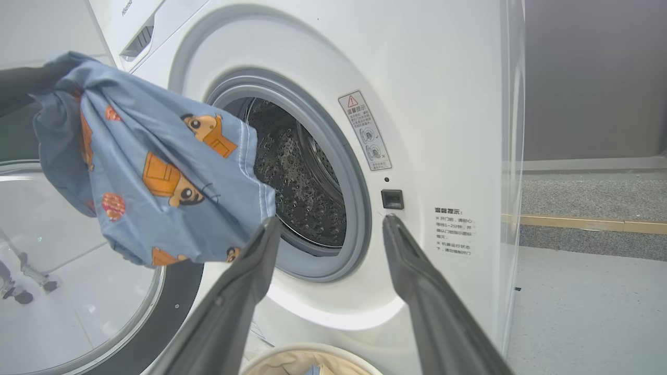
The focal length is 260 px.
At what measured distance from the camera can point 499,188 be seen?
0.196m

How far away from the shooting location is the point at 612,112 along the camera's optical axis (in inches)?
30.97

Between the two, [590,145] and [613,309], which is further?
[590,145]

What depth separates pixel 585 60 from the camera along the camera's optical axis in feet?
2.525

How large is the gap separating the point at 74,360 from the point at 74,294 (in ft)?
4.093

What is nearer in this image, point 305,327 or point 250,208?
point 250,208

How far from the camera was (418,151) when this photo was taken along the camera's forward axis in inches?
8.54

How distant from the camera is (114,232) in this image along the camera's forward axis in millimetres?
190

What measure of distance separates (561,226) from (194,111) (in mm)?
962

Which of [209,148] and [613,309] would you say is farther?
[613,309]

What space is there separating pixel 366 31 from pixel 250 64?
0.166 meters

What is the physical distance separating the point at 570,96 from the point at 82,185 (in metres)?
1.231

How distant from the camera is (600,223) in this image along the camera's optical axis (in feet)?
2.211

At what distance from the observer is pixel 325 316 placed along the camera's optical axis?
17.35 inches

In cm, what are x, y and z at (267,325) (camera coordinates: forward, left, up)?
(59.8, 15.1, -32.9)

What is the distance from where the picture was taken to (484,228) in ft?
0.694

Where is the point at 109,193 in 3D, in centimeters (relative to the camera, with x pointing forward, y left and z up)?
(18.8, 16.8, -0.5)

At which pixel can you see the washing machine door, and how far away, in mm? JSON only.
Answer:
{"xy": [68, 292], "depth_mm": 1194}
